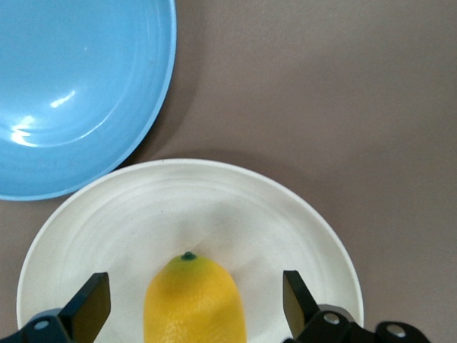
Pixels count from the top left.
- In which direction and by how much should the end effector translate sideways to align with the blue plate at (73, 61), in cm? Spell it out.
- Left eight centimetres.
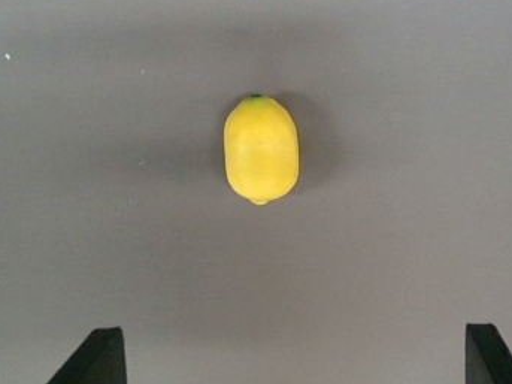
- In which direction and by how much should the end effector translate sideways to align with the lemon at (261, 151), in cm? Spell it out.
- Left four centimetres.
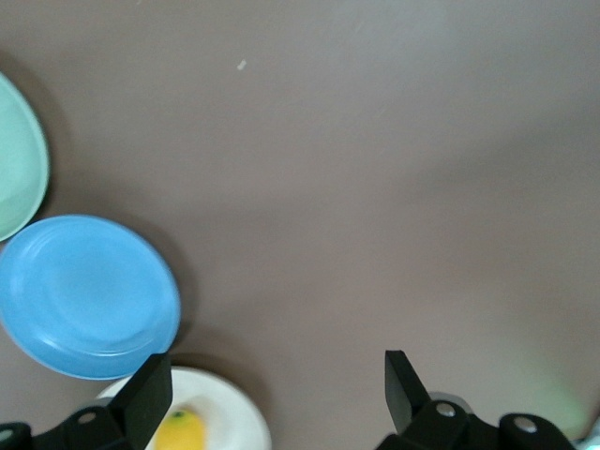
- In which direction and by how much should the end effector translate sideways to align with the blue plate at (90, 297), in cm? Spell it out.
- Left twenty-two centimetres.
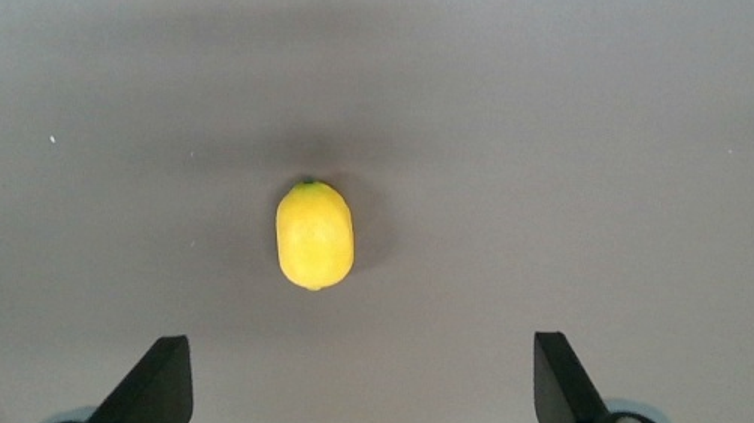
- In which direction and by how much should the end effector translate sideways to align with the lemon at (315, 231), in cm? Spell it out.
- Left five centimetres.
